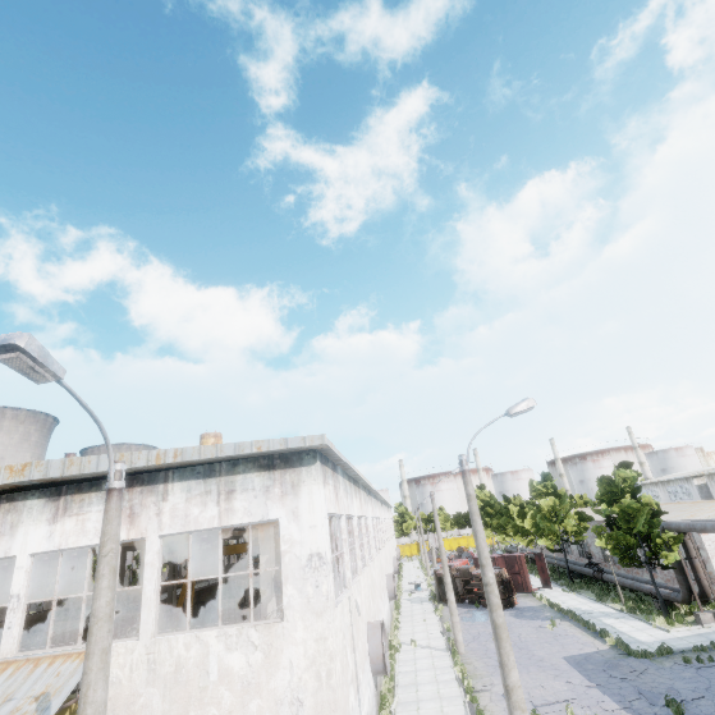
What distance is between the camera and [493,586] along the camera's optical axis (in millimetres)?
10388

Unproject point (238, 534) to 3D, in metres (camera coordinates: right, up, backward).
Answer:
(-12.60, -18.90, -43.84)

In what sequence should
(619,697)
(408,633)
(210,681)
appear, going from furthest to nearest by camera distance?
(408,633), (619,697), (210,681)

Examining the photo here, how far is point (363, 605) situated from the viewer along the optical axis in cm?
1838

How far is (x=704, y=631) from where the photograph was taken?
21928 millimetres

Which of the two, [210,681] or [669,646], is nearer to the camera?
[210,681]

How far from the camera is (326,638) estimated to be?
11.0 meters

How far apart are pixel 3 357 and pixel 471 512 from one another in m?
10.5

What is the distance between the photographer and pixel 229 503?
1262 centimetres

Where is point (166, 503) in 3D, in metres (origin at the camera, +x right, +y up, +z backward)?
(-5.90, -4.57, -12.83)

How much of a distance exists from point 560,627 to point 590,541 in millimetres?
20584

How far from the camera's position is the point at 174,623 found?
28835 mm

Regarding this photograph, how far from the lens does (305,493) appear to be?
1249 centimetres

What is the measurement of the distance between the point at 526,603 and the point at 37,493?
35307mm

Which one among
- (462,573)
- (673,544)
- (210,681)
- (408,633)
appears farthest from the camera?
(462,573)

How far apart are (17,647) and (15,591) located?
1478 mm

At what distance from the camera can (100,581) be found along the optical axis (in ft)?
20.2

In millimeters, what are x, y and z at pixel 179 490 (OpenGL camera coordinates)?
(-5557, -4215, -12942)

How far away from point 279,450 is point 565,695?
53.4 feet

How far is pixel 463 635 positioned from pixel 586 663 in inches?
363

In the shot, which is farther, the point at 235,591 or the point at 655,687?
the point at 235,591

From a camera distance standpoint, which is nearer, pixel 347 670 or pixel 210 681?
pixel 210 681

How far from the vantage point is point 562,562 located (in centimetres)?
4339
